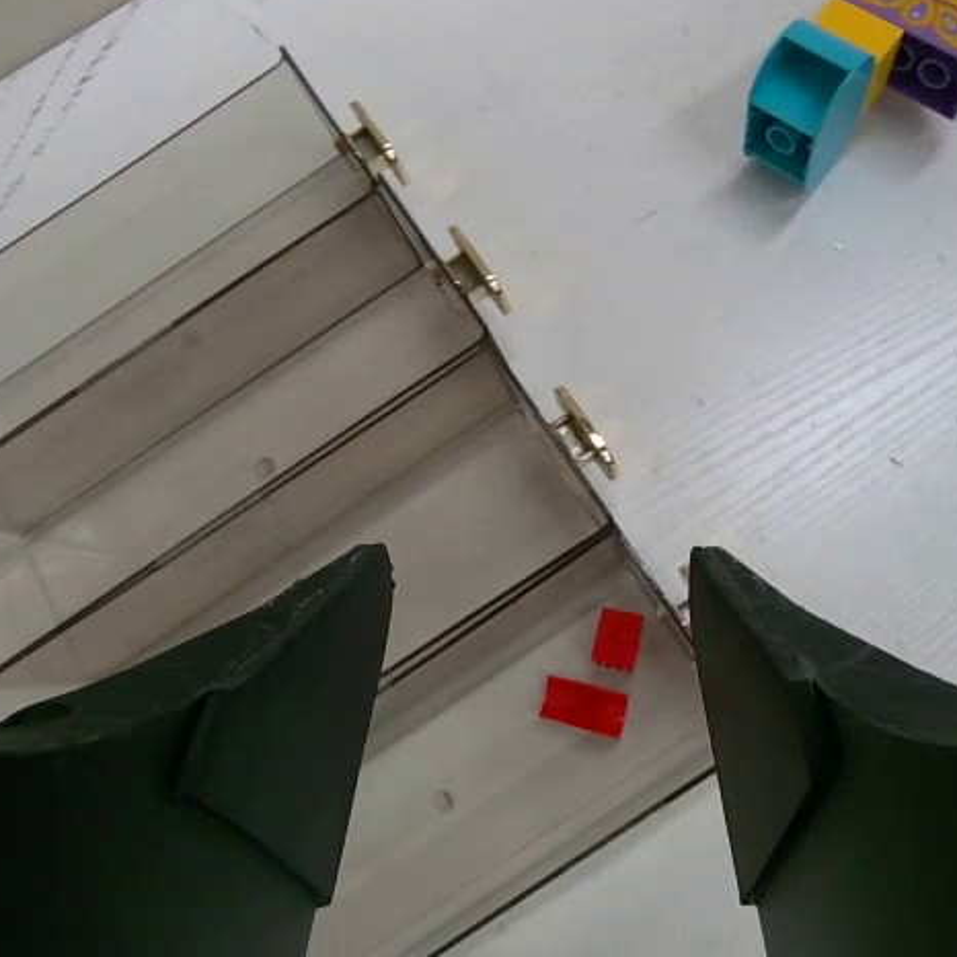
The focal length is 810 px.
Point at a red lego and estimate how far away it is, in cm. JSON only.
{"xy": [592, 709], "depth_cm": 30.0}
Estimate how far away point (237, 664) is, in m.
0.090
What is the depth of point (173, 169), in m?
0.395
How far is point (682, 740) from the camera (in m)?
0.296
